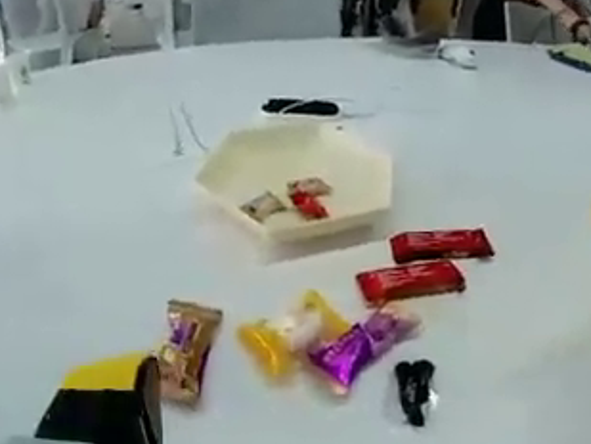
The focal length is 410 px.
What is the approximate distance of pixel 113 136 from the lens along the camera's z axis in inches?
21.92

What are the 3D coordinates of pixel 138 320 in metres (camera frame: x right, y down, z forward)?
(-0.129, 0.081, 0.305)

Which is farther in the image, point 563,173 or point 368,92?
point 368,92

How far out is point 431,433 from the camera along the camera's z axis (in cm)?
22.5

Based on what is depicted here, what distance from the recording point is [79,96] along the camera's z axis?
0.71 meters

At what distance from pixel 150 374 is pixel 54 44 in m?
2.17

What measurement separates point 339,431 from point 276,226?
20.6 cm

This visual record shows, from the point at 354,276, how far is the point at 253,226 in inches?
3.94

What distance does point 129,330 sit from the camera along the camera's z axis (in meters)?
0.30

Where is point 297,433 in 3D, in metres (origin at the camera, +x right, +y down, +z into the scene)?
(-0.005, 0.134, 0.233)

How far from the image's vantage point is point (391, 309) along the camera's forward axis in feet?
0.98

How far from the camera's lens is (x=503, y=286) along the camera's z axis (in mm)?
323

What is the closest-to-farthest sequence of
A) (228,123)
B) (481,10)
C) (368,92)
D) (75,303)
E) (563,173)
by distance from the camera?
1. (75,303)
2. (563,173)
3. (228,123)
4. (368,92)
5. (481,10)

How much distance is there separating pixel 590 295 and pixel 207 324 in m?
0.34

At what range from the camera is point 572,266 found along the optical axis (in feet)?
1.09

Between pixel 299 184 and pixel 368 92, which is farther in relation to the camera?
pixel 368 92

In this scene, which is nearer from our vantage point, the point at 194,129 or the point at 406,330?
the point at 406,330

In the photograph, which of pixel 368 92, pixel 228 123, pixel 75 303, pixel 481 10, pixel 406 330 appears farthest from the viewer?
pixel 481 10

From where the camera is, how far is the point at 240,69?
0.81 meters

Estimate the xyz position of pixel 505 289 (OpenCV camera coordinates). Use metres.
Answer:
(0.181, 0.065, 0.319)

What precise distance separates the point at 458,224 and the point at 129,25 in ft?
8.26

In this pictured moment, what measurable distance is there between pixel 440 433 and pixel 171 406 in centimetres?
17.6

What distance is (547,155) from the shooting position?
51.7 centimetres
